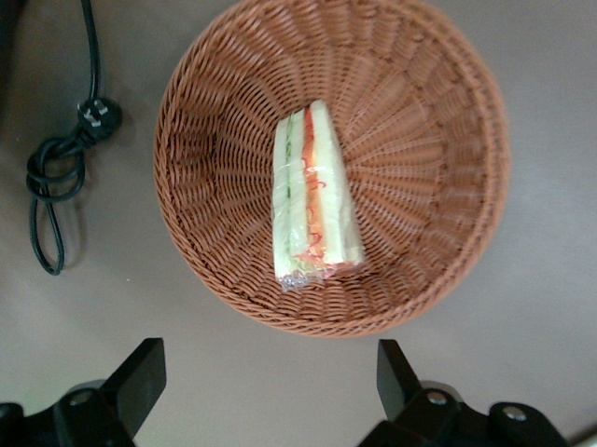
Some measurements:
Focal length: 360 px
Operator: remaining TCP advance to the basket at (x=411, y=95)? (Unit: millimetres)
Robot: approximately 171 millimetres
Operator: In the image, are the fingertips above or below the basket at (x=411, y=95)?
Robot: below
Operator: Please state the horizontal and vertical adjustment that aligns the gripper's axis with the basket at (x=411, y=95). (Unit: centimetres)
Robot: 10.8 centimetres right; 14.0 centimetres up
